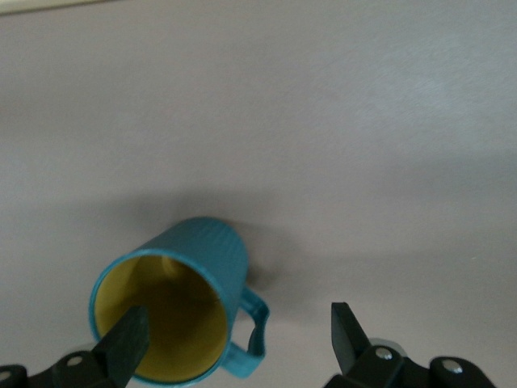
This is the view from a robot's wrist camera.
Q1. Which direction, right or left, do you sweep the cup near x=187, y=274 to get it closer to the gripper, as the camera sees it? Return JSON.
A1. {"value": "right"}

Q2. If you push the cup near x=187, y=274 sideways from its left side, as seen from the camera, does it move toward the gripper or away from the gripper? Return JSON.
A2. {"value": "toward the gripper"}

